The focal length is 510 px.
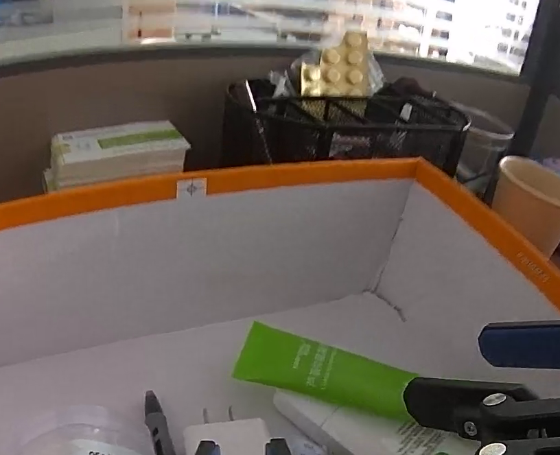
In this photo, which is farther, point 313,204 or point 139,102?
point 139,102

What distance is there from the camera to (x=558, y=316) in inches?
8.72

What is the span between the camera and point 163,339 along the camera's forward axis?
288mm

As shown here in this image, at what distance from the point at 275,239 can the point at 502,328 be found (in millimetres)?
140

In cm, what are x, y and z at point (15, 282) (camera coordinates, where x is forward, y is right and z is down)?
(22.5, -12.8, 2.3)

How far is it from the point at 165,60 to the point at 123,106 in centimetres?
4.8

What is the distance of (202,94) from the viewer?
0.40 metres

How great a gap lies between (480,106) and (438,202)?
1.044ft

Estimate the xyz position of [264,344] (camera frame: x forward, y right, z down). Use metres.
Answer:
(0.258, -0.008, 0.060)

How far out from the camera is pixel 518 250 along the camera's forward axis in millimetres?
245

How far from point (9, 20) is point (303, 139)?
8.84 inches

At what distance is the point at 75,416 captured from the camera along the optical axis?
231 millimetres

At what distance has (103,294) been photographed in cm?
25.5

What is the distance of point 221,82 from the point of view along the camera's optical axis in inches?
15.75

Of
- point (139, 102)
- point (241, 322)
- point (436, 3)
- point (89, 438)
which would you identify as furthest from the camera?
point (436, 3)

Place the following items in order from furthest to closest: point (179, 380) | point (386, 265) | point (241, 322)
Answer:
point (386, 265) > point (241, 322) > point (179, 380)

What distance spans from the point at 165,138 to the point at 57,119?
0.273 feet

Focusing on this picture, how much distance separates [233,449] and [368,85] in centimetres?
34.8

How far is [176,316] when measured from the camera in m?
0.29

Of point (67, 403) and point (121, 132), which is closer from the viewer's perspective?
point (67, 403)

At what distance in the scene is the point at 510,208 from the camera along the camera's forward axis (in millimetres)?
365

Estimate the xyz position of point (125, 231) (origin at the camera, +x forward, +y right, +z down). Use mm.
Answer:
(242, -75, 1)

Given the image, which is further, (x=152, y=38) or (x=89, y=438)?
(x=152, y=38)
